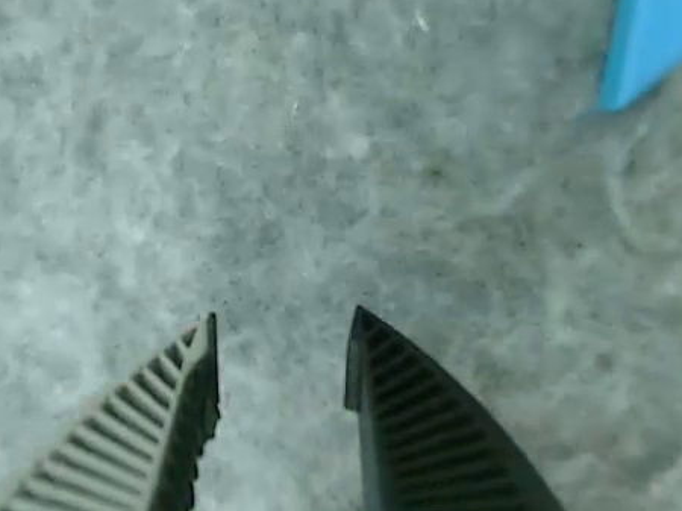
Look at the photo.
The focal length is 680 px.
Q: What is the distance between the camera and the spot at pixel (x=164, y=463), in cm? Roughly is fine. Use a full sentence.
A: The estimated depth of the spot at pixel (x=164, y=463) from the camera is 9 cm.
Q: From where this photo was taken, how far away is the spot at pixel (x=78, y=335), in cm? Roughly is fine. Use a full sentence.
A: The camera sees the spot at pixel (x=78, y=335) at a depth of 13 cm.
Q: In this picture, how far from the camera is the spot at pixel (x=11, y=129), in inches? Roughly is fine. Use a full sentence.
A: The distance from the camera to the spot at pixel (x=11, y=129) is 5 in.
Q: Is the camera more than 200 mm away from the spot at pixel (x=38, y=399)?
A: no
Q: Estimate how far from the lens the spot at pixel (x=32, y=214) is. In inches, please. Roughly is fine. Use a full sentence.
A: The estimated depth of the spot at pixel (x=32, y=214) from the camera is 5 in.
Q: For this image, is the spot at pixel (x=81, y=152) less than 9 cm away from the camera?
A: no
